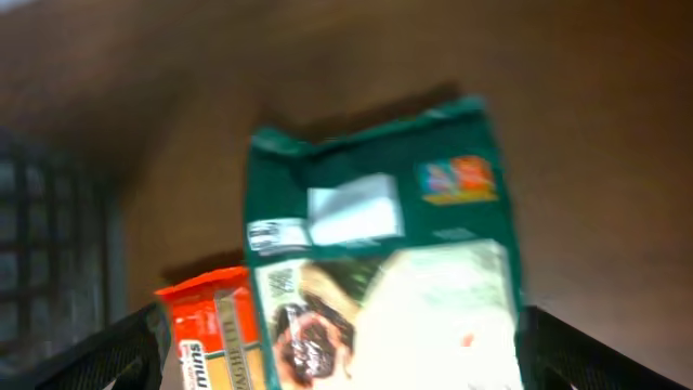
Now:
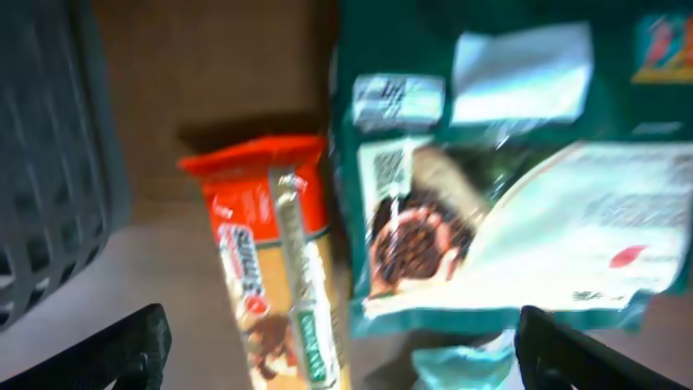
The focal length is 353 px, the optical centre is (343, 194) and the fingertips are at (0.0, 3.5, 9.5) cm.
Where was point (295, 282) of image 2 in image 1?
[236, 388]
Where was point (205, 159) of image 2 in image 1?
[172, 290]
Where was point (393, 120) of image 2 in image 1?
[277, 248]
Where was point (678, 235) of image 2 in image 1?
[501, 311]
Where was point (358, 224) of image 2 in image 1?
[263, 330]
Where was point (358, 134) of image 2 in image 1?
[255, 260]
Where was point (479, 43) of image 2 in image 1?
[320, 194]
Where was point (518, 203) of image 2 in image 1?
[377, 299]
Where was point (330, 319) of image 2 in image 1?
out of view
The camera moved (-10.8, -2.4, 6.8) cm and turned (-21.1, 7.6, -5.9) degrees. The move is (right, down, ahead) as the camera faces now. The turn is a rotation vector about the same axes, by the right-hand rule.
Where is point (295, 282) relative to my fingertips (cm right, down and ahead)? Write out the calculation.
Match in image 1: (236, 388)
Lens distortion: small
With the camera's turn undone = (236, 388) rotated by (21.1, -7.6, 5.9) degrees = (186, 234)
Disparity in x = 186 - 295 = -109 px
Pixels from centre = 186 - 343 = -157 px
Depth = (focal length × move right - pixels from centre × move ahead) / disparity = (353 × (-10.8) - (-157) × 6.8) / (-109) = (-3812.4 - (-1067.6)) / (-109) = -2744.8 / (-109) = 25.2 cm
Right of the camera = (x - centre x) × depth / focal length = (295 - 343) × 25.2 / 353 = -3.4 cm
Down from the camera = (y - centre y) × depth / focal length = (282 - 194) × 25.2 / 353 = 6.3 cm
From the fingertips = (right, down, depth) - fingertips = (-3.4, 6.3, 25.2) - (0.0, 3.5, 9.5) = (-3.4, 2.8, 15.7) cm
Would the fingertips close on that exact spot? no
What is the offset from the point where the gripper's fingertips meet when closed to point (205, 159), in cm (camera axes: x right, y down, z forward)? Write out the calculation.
Match in image 1: (172, 290)
Lens distortion: small
With the camera's turn undone = (172, 290) rotated by (21.1, -7.6, 5.9) degrees = (112, 138)
Disparity in x = 112 - 205 = -93 px
Pixels from centre = 112 - 343 = -231 px
Depth = (focal length × move right - pixels from centre × move ahead) / disparity = (353 × (-10.8) - (-231) × 6.8) / (-93) = (-3812.4 - (-1570.8)) / (-93) = -2241.6 / (-93) = 24.1 cm
Right of the camera = (x - centre x) × depth / focal length = (205 - 343) × 24.1 / 353 = -9.4 cm
Down from the camera = (y - centre y) × depth / focal length = (159 - 194) × 24.1 / 353 = -2.4 cm
From the fingertips = (right, down, depth) - fingertips = (-9.4, -2.4, 24.1) - (0.0, 3.5, 9.5) = (-9.4, -5.9, 14.6) cm
Would the fingertips close on that exact spot? no
